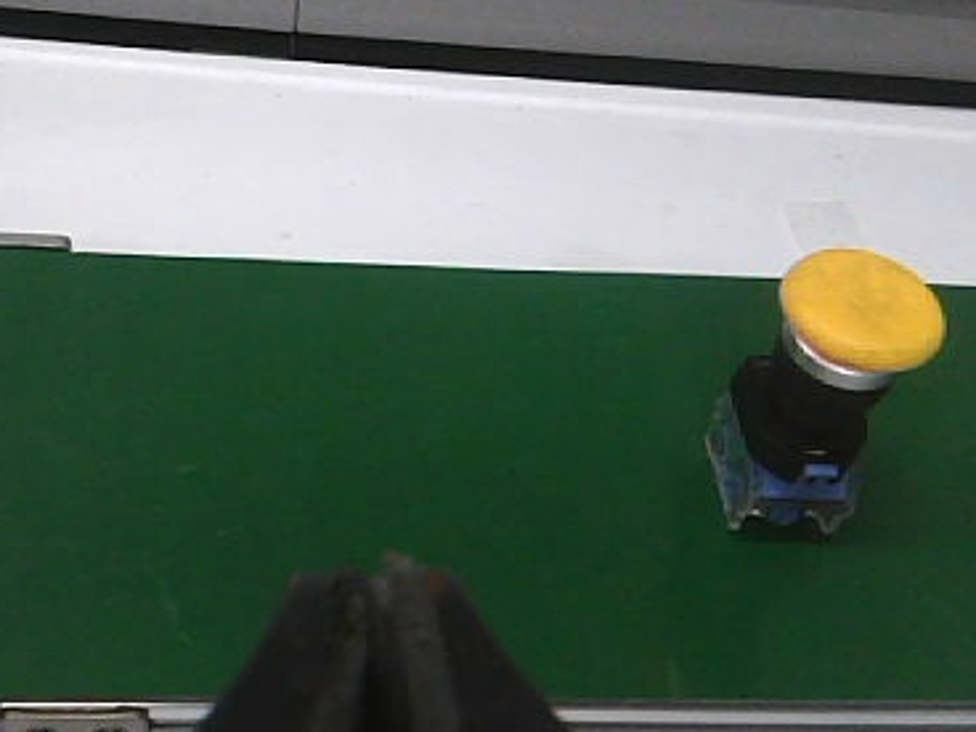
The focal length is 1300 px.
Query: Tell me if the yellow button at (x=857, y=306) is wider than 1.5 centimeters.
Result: Yes.
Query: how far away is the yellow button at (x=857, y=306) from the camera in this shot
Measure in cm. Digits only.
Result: 31.1
